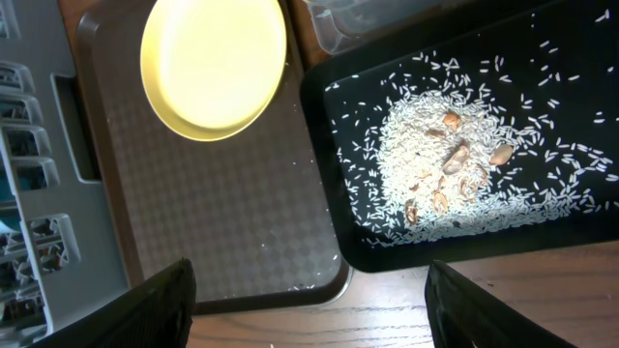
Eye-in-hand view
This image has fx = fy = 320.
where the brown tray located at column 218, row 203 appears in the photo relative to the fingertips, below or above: above
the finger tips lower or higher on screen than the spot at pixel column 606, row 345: higher
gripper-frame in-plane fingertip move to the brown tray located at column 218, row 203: 103 millimetres to the left; 111 millimetres down
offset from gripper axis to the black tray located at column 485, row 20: 144 millimetres to the right; 79 millimetres up
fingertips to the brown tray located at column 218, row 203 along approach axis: 241 millimetres
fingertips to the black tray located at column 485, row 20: 268 millimetres
